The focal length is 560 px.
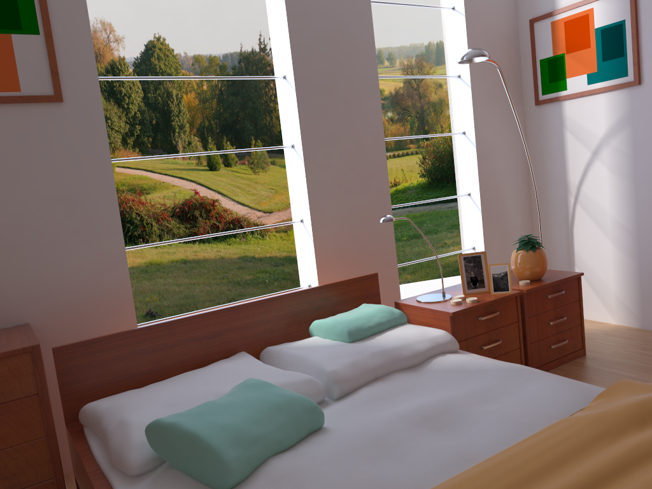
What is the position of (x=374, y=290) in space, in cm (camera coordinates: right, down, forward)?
(23, 22, 269)

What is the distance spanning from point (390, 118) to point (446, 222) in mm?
1108

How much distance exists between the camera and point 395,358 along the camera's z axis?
2.05 meters

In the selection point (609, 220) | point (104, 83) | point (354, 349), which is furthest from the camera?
point (104, 83)

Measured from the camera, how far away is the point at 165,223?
4.50m

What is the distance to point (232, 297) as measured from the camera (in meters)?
4.79

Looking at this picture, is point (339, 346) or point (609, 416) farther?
point (339, 346)

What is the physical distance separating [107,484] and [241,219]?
3.38m

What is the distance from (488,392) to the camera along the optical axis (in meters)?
1.81

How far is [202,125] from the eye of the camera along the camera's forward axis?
4.61 meters

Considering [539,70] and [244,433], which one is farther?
[539,70]

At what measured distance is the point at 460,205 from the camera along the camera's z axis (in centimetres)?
356

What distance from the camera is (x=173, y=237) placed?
14.9 feet

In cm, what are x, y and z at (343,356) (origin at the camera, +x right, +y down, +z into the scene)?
(6, 40, 203)

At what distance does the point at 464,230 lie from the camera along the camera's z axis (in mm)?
3557

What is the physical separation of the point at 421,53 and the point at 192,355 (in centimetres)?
391

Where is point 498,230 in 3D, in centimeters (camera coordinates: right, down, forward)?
(107, -9, 350)

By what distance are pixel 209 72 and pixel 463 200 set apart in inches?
94.2

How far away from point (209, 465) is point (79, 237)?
4.02ft

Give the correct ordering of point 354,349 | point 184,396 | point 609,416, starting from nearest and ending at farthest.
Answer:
point 609,416
point 184,396
point 354,349

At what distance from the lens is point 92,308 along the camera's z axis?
2.26 m

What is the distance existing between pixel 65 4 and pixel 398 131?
11.3ft

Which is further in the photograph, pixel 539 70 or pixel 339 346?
pixel 539 70
